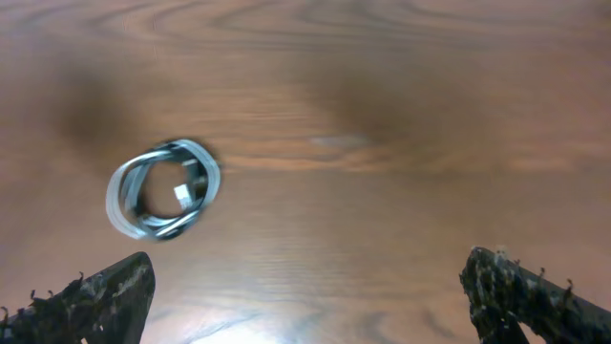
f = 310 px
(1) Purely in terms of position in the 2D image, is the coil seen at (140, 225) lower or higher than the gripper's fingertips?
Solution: Higher.
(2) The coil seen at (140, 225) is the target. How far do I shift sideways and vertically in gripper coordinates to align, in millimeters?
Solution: 215 mm left / 162 mm down.
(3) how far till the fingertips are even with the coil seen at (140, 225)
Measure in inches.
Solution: Approximately 10.5 in.
